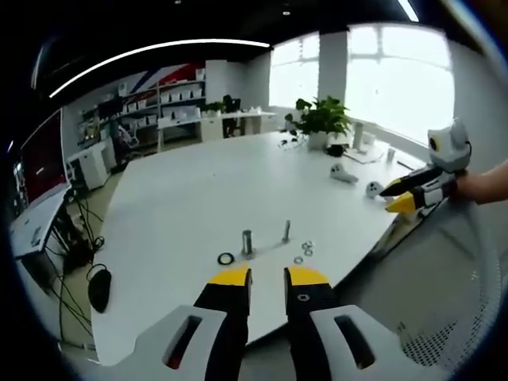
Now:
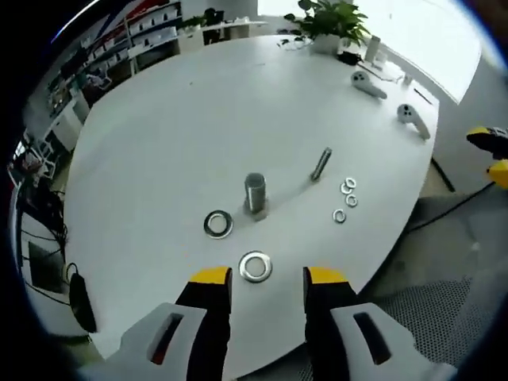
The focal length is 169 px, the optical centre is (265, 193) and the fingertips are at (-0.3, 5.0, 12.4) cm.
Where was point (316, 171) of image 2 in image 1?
[285, 235]
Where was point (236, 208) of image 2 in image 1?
[237, 252]
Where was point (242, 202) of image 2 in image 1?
[241, 250]
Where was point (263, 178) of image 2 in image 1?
[251, 231]
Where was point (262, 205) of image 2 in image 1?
[251, 248]
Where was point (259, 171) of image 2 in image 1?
[250, 229]
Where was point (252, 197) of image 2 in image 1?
[246, 242]
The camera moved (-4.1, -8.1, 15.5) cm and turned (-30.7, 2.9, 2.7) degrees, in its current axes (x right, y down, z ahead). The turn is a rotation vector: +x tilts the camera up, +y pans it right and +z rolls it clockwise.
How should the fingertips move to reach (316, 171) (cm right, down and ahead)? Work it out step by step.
Match in image 1: (285, 235)
Lens distortion: small
Without the rotation = (285, 235) rotated by (30.7, -2.9, -2.7) degrees = (276, 141)
Shift in x = 276 - 316 = -40 px
Pixels from centre = 276 - 265 = 11 px
Depth = (focal length * move right - pixels from centre * move ahead) / shift = (169 * (-4.1) - 11 * 15.5) / (-40) = (-692.9 - 170.5) / (-40) = -863.4 / (-40) = 21.6 cm
Right of the camera ~ 6.8 cm
Down from the camera ~ -2.9 cm
From the fingertips = (right, down, depth) - fingertips = (6.8, -2.9, 21.6) - (-0.3, 5.0, 12.4) = (7.1, -7.9, 9.2) cm
Between the fingers? no
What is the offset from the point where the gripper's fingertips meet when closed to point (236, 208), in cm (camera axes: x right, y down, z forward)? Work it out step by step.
Match in image 1: (237, 252)
Lens distortion: too large to triangulate
Estimated depth ~ 20.8 cm
Right of the camera = (x - centre x) * depth / focal length = (236 - 265) * 20.8 / 169 = -3.6 cm
Down from the camera = (y - centre y) * depth / focal length = (208 - 193) * 20.8 / 169 = 1.8 cm
From the fingertips = (right, down, depth) - fingertips = (-3.6, 1.8, 20.8) - (-0.3, 5.0, 12.4) = (-3.3, -3.2, 8.4) cm
Between the fingers? no
